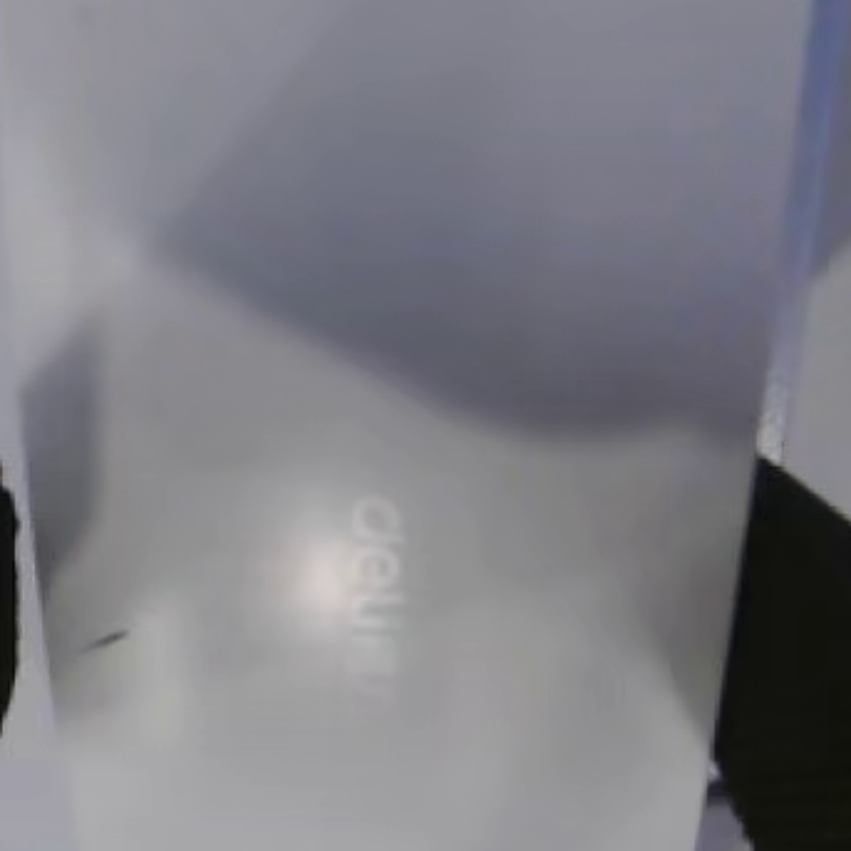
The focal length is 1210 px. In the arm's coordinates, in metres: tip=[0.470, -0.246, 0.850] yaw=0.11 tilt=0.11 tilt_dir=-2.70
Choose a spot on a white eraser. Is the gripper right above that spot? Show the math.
White eraser: pixel (390, 346)
Spot straight below the gripper: (346, 532)
Gap right in the image ≈ 0.004 m
Gap up in the image ≈ 0.029 m
Image right, in the arm's axes = (cos(yaw), sin(yaw)) = (cos(0.11), sin(0.11)) = (0.994, 0.110)
Image up, in the arm's axes = (-sin(yaw), cos(yaw)) = (-0.110, 0.994)
Move = gap right × image right + gap up × image up = 0.004 × (0.994, 0.110) + 0.029 × (-0.110, 0.994) = (0.001, 0.029) m
New position = tip + move = (0.470, -0.246) + (0.001, 0.029) = (0.471, -0.217) m
Distance to move = √(0.001² + 0.029²) = 0.029 m
Lined up (within 0.02 m)? 0.029 ≥ 0.02, so no
